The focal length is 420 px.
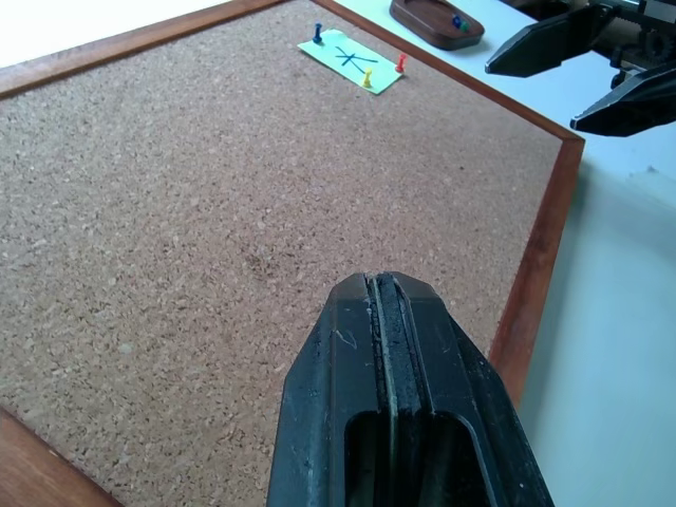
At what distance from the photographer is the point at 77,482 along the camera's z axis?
118 mm

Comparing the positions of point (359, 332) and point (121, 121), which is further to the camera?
point (121, 121)

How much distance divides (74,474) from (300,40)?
0.308m

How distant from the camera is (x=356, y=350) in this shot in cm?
6.8

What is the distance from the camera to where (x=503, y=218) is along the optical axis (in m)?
0.253

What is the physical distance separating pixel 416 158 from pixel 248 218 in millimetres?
123

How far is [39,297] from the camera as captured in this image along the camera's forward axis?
14.8 cm

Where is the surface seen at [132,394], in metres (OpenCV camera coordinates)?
(-0.068, 0.047, 0.138)

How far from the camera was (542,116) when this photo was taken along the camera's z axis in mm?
338

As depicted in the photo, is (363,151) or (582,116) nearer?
(582,116)

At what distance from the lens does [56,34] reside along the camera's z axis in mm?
244

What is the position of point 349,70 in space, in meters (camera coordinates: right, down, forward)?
(0.008, -0.138, 0.311)

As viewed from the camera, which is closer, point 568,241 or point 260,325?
point 260,325

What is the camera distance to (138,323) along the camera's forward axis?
15.3 cm

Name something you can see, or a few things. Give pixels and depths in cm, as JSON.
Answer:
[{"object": "blue pushpin", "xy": [317, 36], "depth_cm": 32.4}, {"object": "yellow pushpin", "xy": [367, 79], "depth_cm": 30.6}, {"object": "red pushpin", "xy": [400, 63], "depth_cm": 33.0}]

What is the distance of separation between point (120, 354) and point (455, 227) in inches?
6.99

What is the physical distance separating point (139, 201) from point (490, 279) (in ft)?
0.579

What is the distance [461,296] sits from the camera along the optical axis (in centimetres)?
20.7
